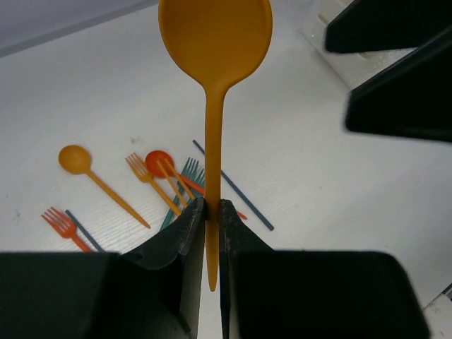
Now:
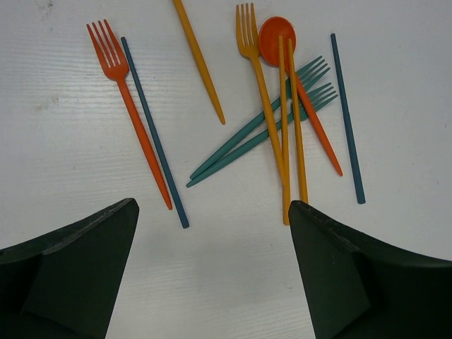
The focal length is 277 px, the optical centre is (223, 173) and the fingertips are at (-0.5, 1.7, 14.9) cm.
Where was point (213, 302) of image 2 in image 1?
out of view
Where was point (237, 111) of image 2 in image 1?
[155, 216]
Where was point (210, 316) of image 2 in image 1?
out of view
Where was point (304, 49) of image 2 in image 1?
[180, 158]
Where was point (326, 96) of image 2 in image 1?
[204, 175]
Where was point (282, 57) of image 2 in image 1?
[164, 171]
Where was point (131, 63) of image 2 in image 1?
[76, 222]
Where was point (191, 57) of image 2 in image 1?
[112, 200]
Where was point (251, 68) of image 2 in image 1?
[151, 186]
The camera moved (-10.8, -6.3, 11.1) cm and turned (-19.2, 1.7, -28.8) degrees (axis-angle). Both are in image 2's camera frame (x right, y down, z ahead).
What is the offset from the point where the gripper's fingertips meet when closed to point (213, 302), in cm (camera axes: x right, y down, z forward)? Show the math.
In image 1: out of view, so can't triangulate
Estimated depth ≈ 28.2 cm
Right of the camera = (x - centre x) · depth / focal length = (213 - 223) · 28.2 / 277 = -1.0 cm
Down from the camera = (y - centre y) · depth / focal length = (302 - 173) · 28.2 / 277 = 13.1 cm
From the fingertips = (right, down, depth) - fingertips = (-1.0, 13.1, 28.2) - (-0.5, 1.7, 14.9) = (-0.5, 11.4, 13.3) cm
Would closing now pinch that exact spot? no
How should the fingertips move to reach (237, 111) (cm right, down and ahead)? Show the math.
In image 1: (155, 216)
Lens distortion: small
Corrected for the turn = (155, 216) rotated by (19.2, -1.7, 28.8) degrees = (155, 84)
Disparity in x = 155 - 237 = -82 px
Pixels from centre = 155 - 223 = -68 px
Depth = (focal length · move right - pixels from centre · move ahead) / disparity = (277 · (-10.8) - (-68) · 11.1) / (-82) = (-2991.6 - (-754.8)) / (-82) = -2236.8 / (-82) = 27.3 cm
Right of the camera = (x - centre x) · depth / focal length = (237 - 223) · 27.3 / 277 = 1.4 cm
Down from the camera = (y - centre y) · depth / focal length = (111 - 173) · 27.3 / 277 = -6.1 cm
From the fingertips = (right, down, depth) - fingertips = (1.4, -6.1, 27.3) - (-0.5, 1.7, 14.9) = (1.9, -7.8, 12.4) cm
Would closing now pinch that exact spot? no
